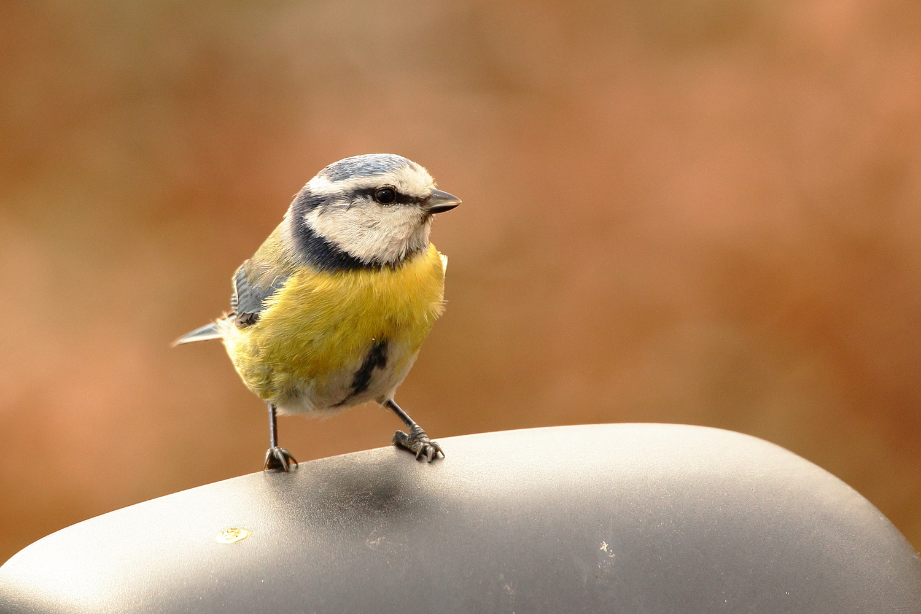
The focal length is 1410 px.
**Question:** From where the camera sits, does the surface at (339, 266) lie nearer than the surface at (194, 510)?
**Answer:** No

**Question:** Estimate depth: the small bird at (339, 298). (Unit: millimeters)
**Answer:** 277

**Question:** how far is it the small bird at (339, 298) to the surface at (194, 510)
(Unit: millimeters)
**Answer:** 55

**Question:** Where along the depth axis is the surface at (351, 352), counting from the camera? (Unit: millimeters)
**Answer:** 277

**Question:** Checking: how far is the surface at (514, 481) from my camera right now? (Unit: millimeters)
**Answer:** 248

**Question:** Work out how far the surface at (339, 266) is from the surface at (514, 481). (Unit: millimeters)
**Answer:** 61

